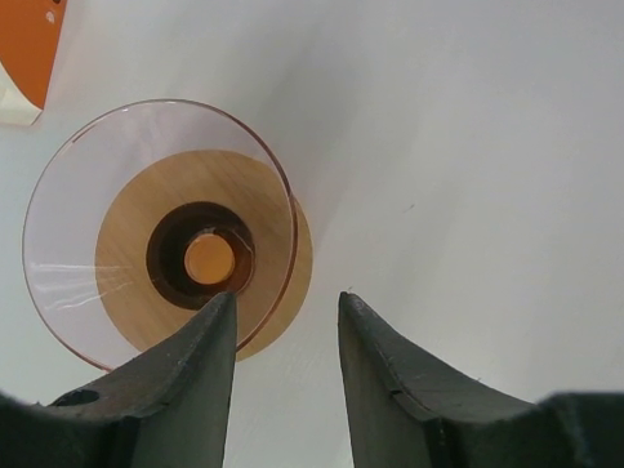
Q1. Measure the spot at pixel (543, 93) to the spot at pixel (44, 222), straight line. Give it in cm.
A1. Around 39.1 cm.

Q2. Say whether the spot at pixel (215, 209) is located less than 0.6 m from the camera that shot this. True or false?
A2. True.

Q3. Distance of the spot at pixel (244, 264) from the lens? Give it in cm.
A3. Around 27.6 cm.

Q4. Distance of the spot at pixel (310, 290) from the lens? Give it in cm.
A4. Around 40.6 cm.

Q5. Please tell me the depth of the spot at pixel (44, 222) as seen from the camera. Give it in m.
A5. Around 0.211 m.

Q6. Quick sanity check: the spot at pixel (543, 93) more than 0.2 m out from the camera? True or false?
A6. True.

